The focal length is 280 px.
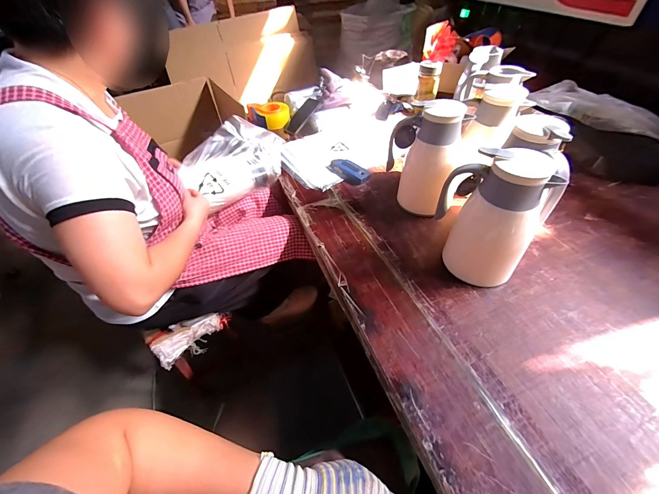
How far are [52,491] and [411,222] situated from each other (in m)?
0.688

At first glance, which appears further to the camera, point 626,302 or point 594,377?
point 626,302

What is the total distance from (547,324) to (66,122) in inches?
34.06

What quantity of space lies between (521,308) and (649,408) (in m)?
0.198

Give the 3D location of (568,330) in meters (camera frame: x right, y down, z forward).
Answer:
(0.419, 0.146, 0.498)

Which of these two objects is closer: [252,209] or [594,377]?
[594,377]

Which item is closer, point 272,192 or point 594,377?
point 594,377

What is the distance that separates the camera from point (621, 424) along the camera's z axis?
1.318ft

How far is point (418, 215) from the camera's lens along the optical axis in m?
0.721

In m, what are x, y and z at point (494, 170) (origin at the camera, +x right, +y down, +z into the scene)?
(0.270, -0.125, 0.464)

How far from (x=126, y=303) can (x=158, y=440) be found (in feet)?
0.892

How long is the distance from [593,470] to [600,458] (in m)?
0.020

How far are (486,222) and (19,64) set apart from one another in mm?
796

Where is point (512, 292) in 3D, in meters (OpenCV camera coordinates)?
(0.361, 0.090, 0.559)

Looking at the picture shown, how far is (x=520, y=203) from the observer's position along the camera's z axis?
18.19 inches

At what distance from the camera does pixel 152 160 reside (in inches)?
23.58

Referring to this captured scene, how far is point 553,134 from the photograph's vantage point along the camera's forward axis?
483mm

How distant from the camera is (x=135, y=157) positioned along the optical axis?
0.536 metres

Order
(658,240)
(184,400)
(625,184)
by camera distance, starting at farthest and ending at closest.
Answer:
(184,400) > (625,184) > (658,240)

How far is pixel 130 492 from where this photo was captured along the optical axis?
9.92 inches

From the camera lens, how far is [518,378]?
0.456 metres

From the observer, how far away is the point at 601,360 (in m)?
0.461

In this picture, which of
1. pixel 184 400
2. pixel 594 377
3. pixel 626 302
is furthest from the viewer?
pixel 184 400
